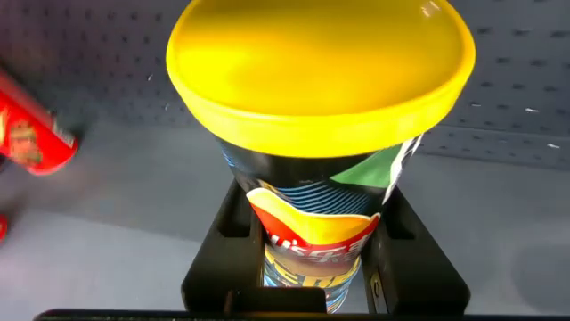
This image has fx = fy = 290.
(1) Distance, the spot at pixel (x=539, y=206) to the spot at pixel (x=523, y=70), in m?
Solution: approx. 0.153 m
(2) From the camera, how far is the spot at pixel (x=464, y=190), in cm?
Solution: approx. 32.6 cm
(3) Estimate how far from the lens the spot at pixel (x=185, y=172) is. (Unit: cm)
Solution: approx. 35.9 cm
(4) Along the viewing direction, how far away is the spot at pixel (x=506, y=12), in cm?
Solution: approx. 21.8 cm
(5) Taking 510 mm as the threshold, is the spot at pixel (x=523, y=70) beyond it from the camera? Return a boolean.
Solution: false
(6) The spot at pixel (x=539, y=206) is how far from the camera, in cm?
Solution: approx. 31.2 cm
